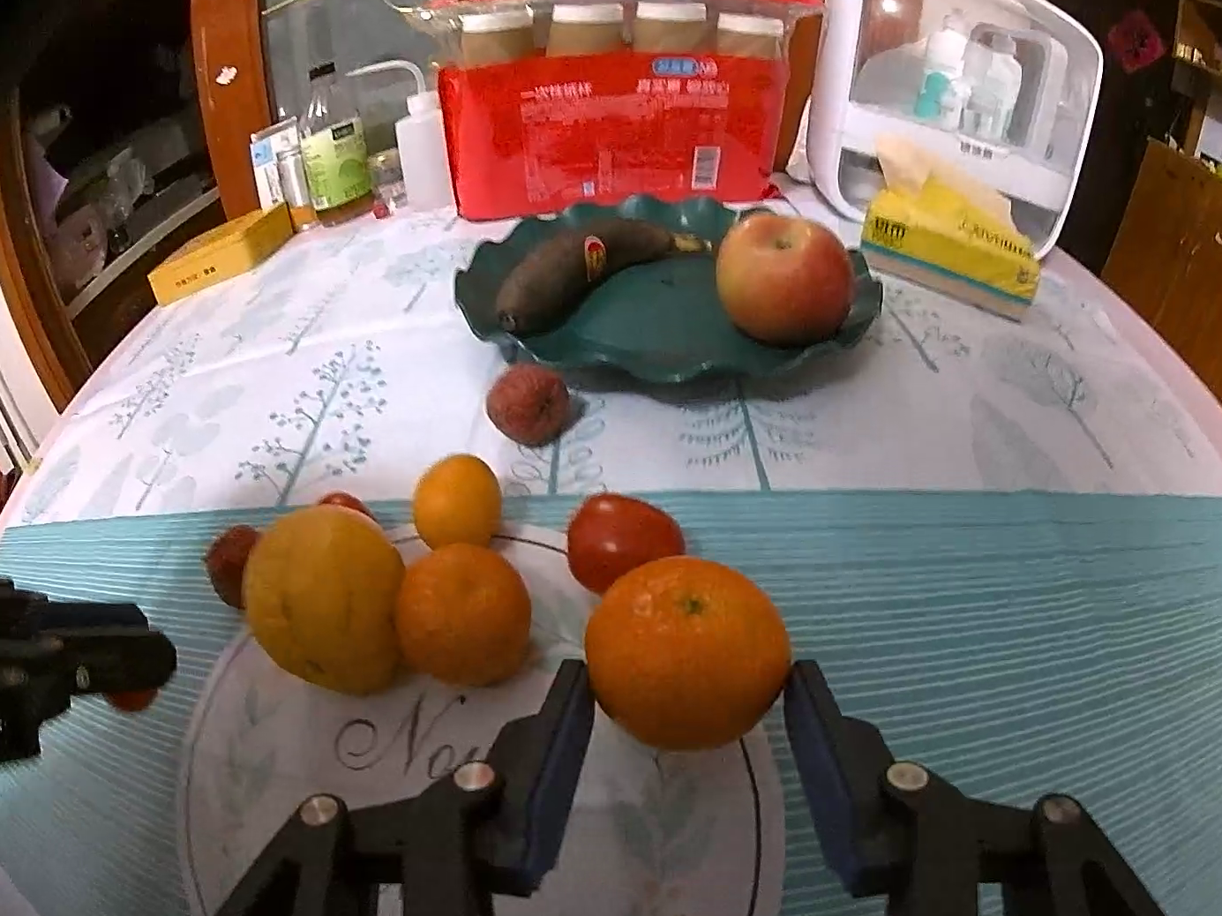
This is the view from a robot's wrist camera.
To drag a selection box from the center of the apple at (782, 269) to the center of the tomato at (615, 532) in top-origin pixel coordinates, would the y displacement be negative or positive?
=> positive
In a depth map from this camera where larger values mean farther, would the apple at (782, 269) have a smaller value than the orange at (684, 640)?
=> no
